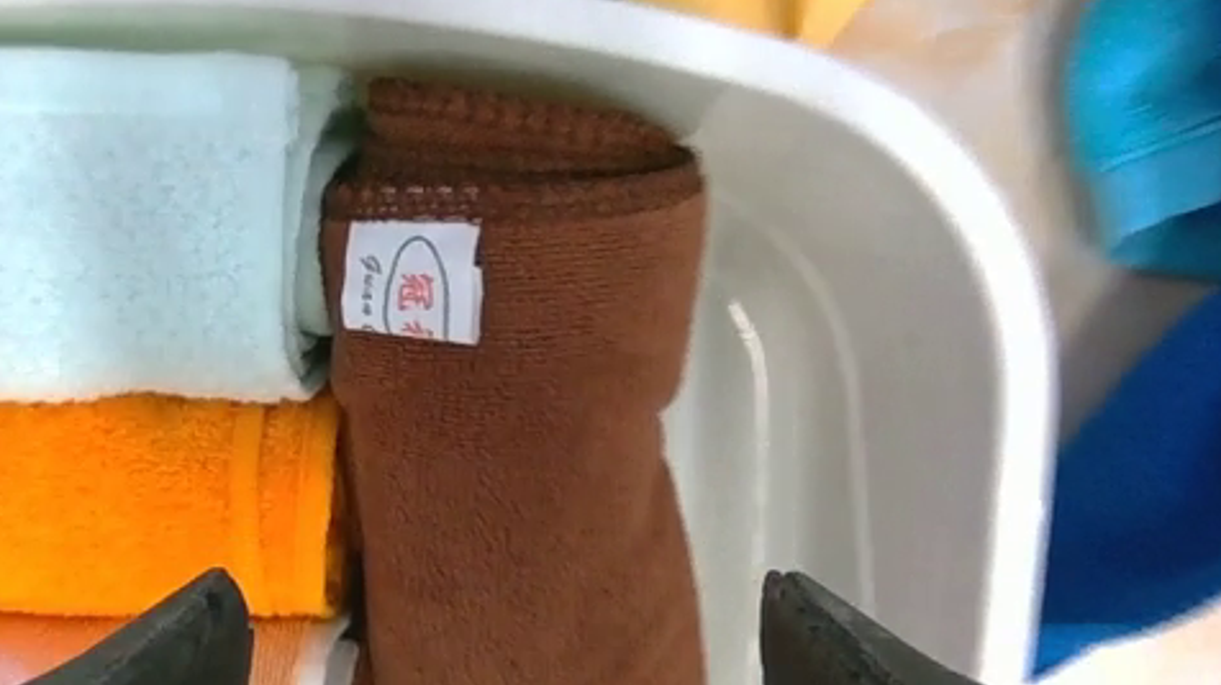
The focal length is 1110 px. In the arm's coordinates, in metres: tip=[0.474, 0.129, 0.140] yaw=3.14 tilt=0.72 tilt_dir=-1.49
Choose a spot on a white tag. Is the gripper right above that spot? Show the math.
White tag: pixel (414, 286)
Going straight down, the gripper lands at: (526, 519)
Gap right in the image ≈ -0.019 m
Gap up in the image ≈ 0.042 m
Image right, in the arm's axes = (cos(yaw), sin(yaw)) = (cos(3.14), sin(3.14)) = (-1.000, 0.002)
Image up, in the arm's axes = (-sin(yaw), cos(yaw)) = (-0.002, -1.000)
Move = gap right × image right + gap up × image up = -0.019 × (-1.000, 0.002) + 0.042 × (-0.002, -1.000) = (0.019, -0.042) m
New position = tip + move = (0.474, 0.129) + (0.019, -0.042) = (0.493, 0.087) m
Distance to move = √(0.019² + (-0.042)²) = 0.046 m
Lined up (within 0.02 m)? 0.046 ≥ 0.02, so no
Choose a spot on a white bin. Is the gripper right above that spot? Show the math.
White bin: pixel (858, 434)
Going straight down, the gripper lands at: (526, 519)
Gap right in the image ≈ 0.066 m
Gap up in the image ≈ 0.012 m
Image right, in the arm's axes = (cos(yaw), sin(yaw)) = (cos(3.14), sin(3.14)) = (-1.000, 0.002)
Image up, in the arm's axes = (-sin(yaw), cos(yaw)) = (-0.002, -1.000)
Move = gap right × image right + gap up × image up = 0.066 × (-1.000, 0.002) + 0.012 × (-0.002, -1.000) = (-0.066, -0.012) m
New position = tip + move = (0.474, 0.129) + (-0.066, -0.012) = (0.408, 0.117) m
Distance to move = √((-0.066)² + (-0.012)²) = 0.067 m
Lined up (within 0.02 m)? 0.067 ≥ 0.02, so no
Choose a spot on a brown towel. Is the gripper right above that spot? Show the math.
Brown towel: pixel (534, 645)
Going straight down, the gripper lands at: (526, 519)
Gap right in the image ≈ 0.001 m
Gap up in the image ≈ -0.026 m
Image right, in the arm's axes = (cos(yaw), sin(yaw)) = (cos(3.14), sin(3.14)) = (-1.000, 0.002)
Image up, in the arm's axes = (-sin(yaw), cos(yaw)) = (-0.002, -1.000)
Move = gap right × image right + gap up × image up = 0.001 × (-1.000, 0.002) + (-0.026) × (-0.002, -1.000) = (-0.001, 0.026) m
New position = tip + move = (0.474, 0.129) + (-0.001, 0.026) = (0.473, 0.155) m
Distance to move = √((-0.001)² + 0.026²) = 0.026 m
Lined up (within 0.02 m)? 0.026 ≥ 0.02, so no
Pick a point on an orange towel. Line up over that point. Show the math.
Orange towel: pixel (26, 509)
Going straight down, the gripper lands at: (526, 519)
Gap right in the image ≈ -0.097 m
Gap up in the image ≈ 0.000 m
Image right, in the arm's axes = (cos(yaw), sin(yaw)) = (cos(3.14), sin(3.14)) = (-1.000, 0.002)
Image up, in the arm's axes = (-sin(yaw), cos(yaw)) = (-0.002, -1.000)
Move = gap right × image right + gap up × image up = -0.097 × (-1.000, 0.002) + 0.000 × (-0.002, -1.000) = (0.097, 0.000) m
New position = tip + move = (0.474, 0.129) + (0.097, 0.000) = (0.571, 0.129) m
Distance to move = √(0.097² + 0.000²) = 0.097 m
Lined up already (within 0.02 m)? 0.097 ≥ 0.02, so no
